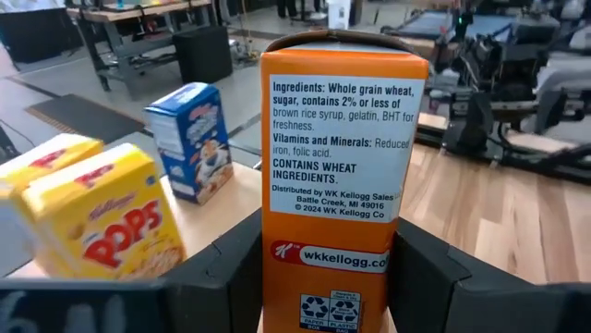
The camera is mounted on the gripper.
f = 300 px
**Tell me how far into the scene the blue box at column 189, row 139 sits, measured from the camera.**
31.2 centimetres

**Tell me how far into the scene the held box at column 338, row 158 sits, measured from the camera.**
7.5 centimetres

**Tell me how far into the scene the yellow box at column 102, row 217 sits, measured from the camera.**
20.4 centimetres

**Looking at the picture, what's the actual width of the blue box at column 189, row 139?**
7.9 centimetres

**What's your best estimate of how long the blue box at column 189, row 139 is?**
12.8 centimetres

